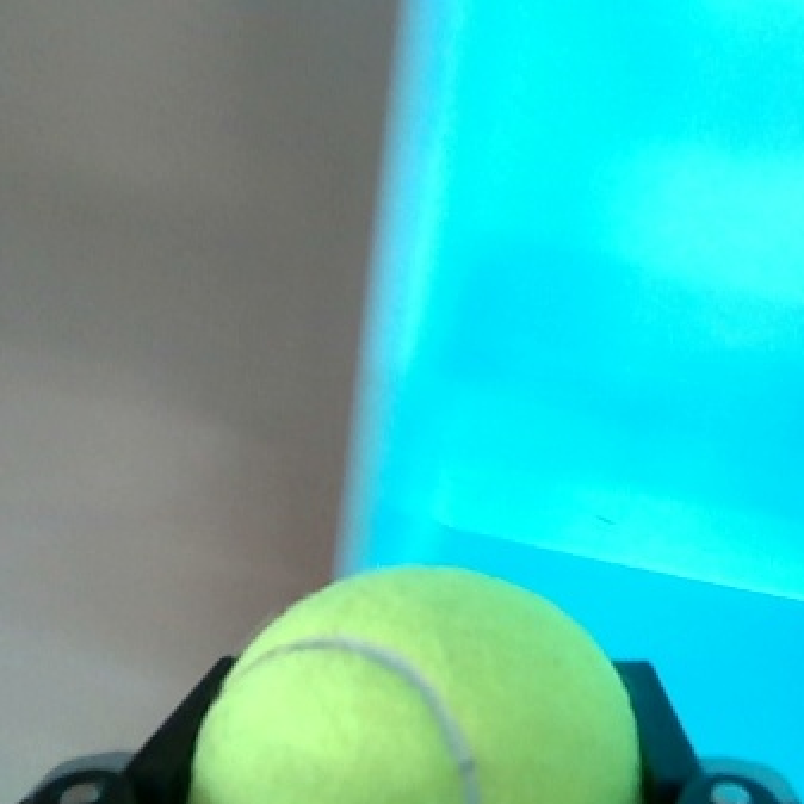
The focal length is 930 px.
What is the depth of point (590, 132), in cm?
24.2
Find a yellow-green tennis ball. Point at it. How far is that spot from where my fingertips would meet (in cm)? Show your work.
Where the fingertips would meet: pixel (441, 702), depth ≈ 16.4 cm
Yellow-green tennis ball: pixel (418, 745), depth ≈ 10.9 cm
Ahead = object depth − fingertip depth = 10.9 − 16.4 = -5.5 cm
Right of the fingertips ≈ 0.1 cm
Down from the fingertips ≈ -1.5 cm
Total distance = √(ahead² + right² + down²) = √((-5.5)² + 0.1² + (-1.5)²) = 5.7 cm
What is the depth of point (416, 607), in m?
0.13
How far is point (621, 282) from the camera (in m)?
0.27
